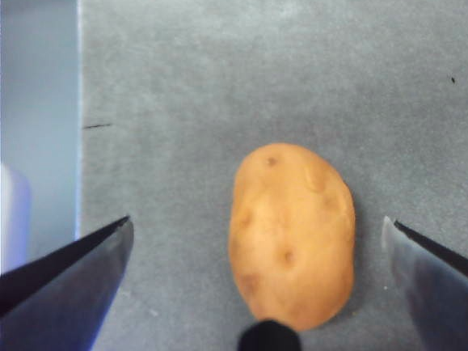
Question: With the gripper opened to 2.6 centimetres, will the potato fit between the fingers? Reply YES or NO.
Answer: NO.

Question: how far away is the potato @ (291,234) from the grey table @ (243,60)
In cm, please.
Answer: Roughly 14.3 centimetres.

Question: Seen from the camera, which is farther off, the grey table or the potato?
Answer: The grey table.

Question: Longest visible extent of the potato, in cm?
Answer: Roughly 8.2 centimetres.

